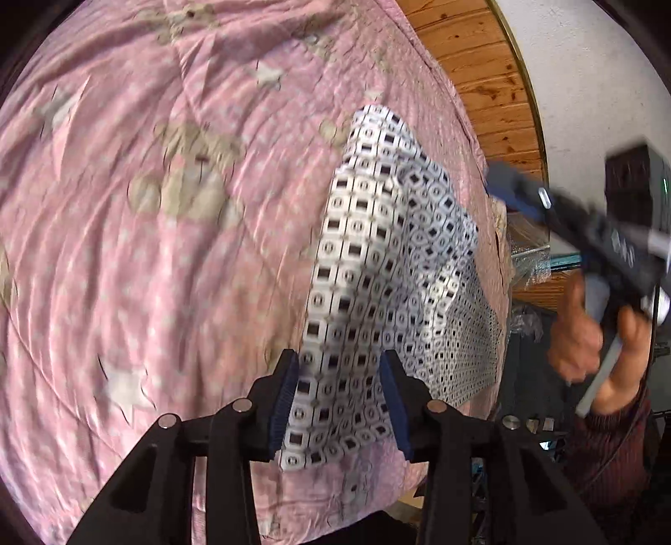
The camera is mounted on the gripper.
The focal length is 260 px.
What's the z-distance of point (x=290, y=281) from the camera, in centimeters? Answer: 13.5
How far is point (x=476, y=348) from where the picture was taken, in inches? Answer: 17.4
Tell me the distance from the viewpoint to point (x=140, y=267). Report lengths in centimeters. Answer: 7.9
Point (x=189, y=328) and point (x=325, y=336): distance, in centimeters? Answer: 7.0
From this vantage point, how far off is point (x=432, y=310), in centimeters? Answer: 25.4
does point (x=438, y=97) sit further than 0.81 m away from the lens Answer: No.
